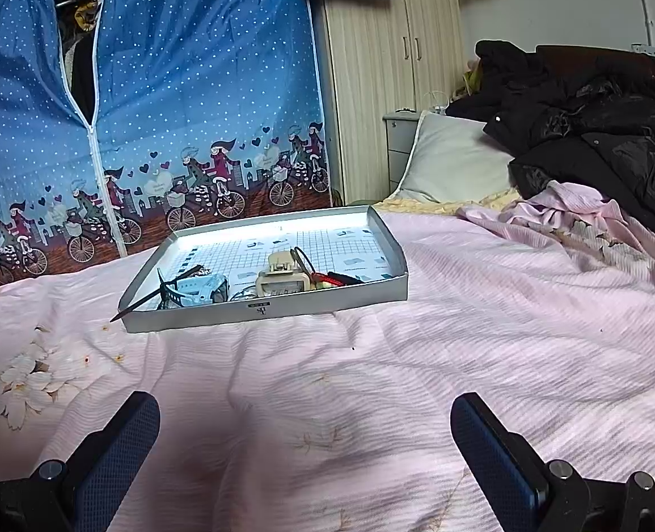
Query: Is the point at (510, 415) less than 140 millimeters away from where the picture was taken? (Y/N)
Result: N
Query: Is the distance from the camera to the point at (582, 135) greater than the distance to the point at (42, 106)? (Y/N)
Result: N
Query: If I drew a straight line from the point at (311, 14) to the point at (591, 296), how long would it be?
Result: around 1246 millimeters
Query: The point at (591, 296) closer than the point at (311, 14)? (Y/N)
Result: Y
